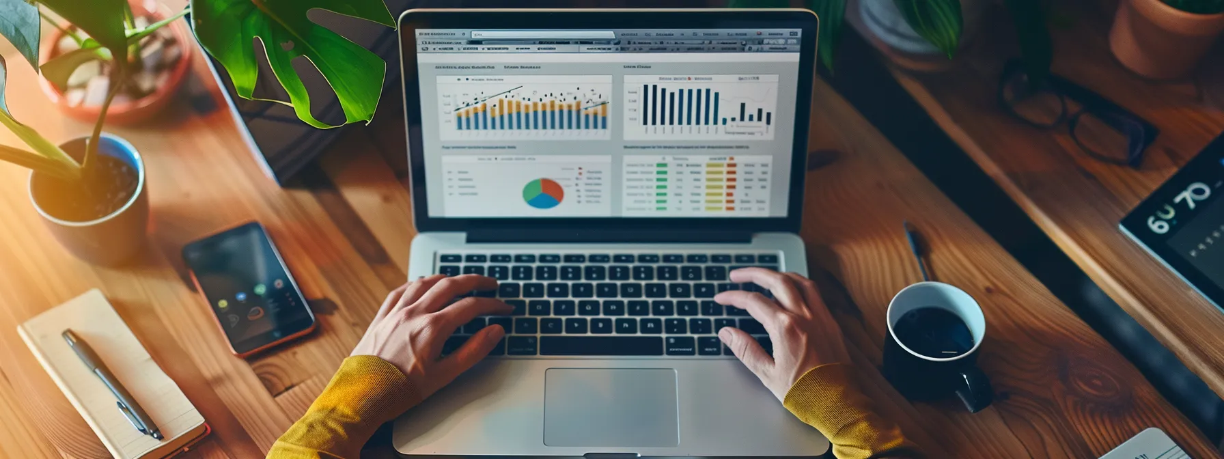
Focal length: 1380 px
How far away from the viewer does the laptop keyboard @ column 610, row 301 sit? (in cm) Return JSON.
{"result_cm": 111.9}
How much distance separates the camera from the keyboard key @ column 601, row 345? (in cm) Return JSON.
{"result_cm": 109.7}
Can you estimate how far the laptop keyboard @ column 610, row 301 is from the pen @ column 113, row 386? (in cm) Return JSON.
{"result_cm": 39.2}
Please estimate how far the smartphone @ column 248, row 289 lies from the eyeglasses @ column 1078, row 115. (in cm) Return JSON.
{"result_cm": 71.6}
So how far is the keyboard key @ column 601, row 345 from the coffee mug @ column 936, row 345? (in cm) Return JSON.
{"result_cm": 26.1}
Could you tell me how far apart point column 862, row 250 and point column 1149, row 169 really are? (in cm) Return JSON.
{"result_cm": 24.8}
